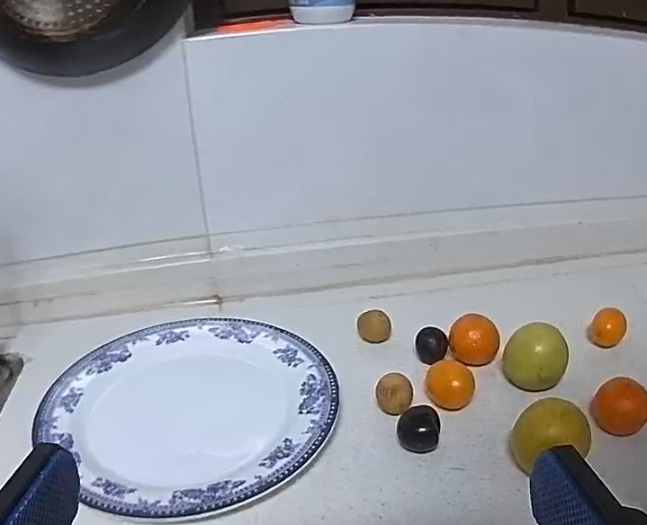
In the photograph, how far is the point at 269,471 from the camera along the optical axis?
30.7 centimetres

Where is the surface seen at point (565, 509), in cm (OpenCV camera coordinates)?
(4.6, 4.6, 8.9)

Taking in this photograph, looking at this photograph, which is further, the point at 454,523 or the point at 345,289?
the point at 345,289

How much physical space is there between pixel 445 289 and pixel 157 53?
34.3 cm

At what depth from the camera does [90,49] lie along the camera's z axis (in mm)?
401

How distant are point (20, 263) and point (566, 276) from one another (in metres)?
0.555

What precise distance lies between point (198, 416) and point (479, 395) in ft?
0.654

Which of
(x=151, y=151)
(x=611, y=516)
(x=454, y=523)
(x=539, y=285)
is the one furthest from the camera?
(x=539, y=285)

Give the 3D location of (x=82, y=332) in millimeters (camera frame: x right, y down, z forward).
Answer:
(-228, 64, 486)

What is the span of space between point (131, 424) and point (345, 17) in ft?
1.262

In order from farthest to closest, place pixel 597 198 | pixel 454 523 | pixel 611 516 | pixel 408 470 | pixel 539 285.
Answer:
pixel 597 198 → pixel 539 285 → pixel 408 470 → pixel 454 523 → pixel 611 516

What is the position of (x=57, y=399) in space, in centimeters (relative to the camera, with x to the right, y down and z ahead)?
(-19.9, 10.1, 37.1)

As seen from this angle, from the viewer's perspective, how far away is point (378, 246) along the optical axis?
20.88 inches

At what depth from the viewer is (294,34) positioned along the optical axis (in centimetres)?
45.1

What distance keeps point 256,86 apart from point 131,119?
11.3 centimetres

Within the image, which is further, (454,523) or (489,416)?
(489,416)

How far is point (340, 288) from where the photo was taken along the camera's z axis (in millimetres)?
538

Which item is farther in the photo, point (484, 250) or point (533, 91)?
point (484, 250)

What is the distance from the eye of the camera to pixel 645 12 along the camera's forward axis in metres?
0.542

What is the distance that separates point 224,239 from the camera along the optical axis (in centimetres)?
51.9

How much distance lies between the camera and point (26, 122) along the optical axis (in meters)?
0.440

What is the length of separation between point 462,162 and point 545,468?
45.3cm

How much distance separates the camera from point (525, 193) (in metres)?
0.546
